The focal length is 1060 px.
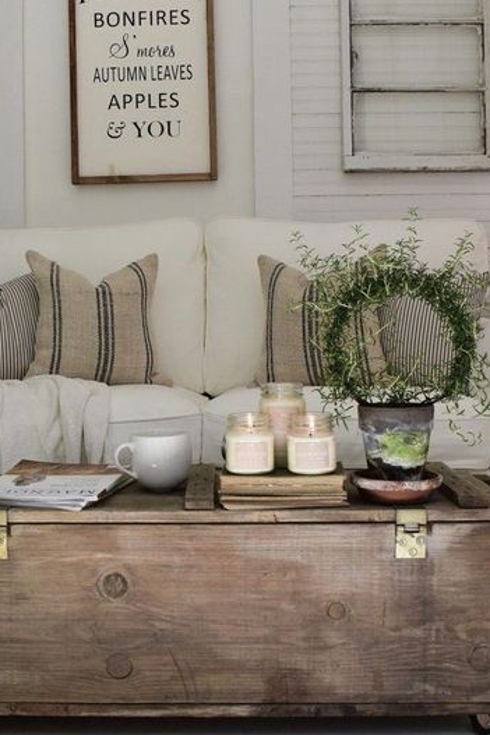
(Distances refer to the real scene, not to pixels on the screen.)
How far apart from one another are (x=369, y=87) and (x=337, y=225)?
2.47 feet

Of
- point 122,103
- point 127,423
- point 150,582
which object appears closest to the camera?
point 150,582

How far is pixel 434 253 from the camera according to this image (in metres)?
3.32

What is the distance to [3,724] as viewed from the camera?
1.93 m

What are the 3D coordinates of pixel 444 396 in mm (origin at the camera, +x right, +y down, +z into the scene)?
(349, 51, 1875)

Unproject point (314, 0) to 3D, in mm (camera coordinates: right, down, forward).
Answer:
(253, -1334, 3827)

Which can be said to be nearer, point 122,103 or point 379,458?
point 379,458

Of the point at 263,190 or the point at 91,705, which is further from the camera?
the point at 263,190

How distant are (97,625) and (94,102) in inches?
96.5

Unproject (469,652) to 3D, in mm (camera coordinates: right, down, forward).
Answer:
(377, 478, 1809)

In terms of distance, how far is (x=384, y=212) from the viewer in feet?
12.6

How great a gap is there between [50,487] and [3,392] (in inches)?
33.9

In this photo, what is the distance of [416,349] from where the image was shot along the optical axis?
2881 millimetres

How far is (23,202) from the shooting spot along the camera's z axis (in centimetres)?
381

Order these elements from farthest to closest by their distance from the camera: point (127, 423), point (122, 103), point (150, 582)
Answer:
point (122, 103), point (127, 423), point (150, 582)

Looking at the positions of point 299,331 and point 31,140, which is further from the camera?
point 31,140

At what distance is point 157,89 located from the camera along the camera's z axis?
3778mm

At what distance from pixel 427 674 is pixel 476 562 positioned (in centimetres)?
21

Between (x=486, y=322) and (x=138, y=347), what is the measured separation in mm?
1022

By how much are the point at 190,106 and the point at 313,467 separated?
7.41ft

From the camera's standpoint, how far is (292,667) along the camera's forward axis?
5.92 feet

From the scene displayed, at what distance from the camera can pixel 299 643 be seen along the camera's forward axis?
5.92ft

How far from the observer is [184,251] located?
132 inches
